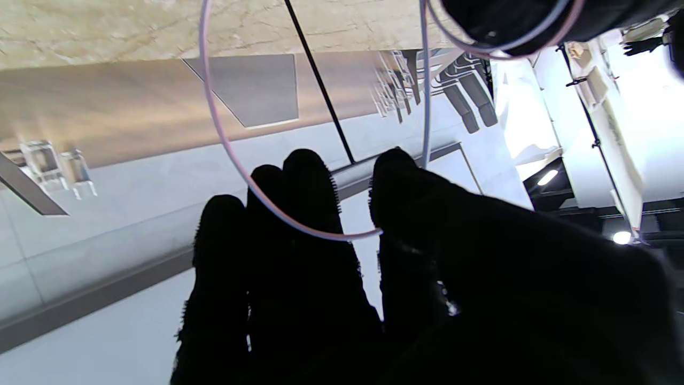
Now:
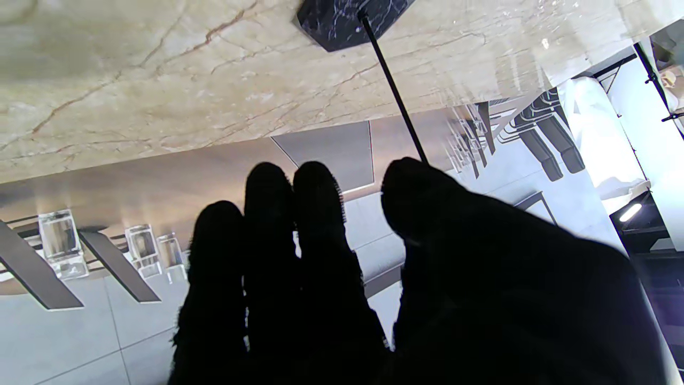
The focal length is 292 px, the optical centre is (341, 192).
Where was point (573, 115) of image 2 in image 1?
[502, 85]
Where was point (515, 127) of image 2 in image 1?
[440, 82]
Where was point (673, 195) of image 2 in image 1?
[579, 161]
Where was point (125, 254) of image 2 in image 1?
[23, 169]
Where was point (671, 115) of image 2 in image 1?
[573, 81]
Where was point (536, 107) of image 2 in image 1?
[459, 64]
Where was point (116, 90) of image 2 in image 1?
out of view
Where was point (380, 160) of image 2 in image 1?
[305, 97]
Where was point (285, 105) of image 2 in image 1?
[192, 17]
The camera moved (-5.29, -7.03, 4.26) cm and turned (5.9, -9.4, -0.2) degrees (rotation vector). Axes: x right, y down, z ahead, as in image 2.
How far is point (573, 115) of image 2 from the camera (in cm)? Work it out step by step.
In image 1: (502, 85)
Lens distortion: small
Without the rotation = (502, 85) rotated by (-5.9, 9.4, 0.2) degrees = (565, 109)
Disparity in x = 565 - 573 = -8 px, too small to triangulate
Estimated depth: about 331.1 cm
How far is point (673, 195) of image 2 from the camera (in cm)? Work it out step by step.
In image 1: (579, 161)
Lens distortion: too large to triangulate
Estimated depth: about 330.6 cm
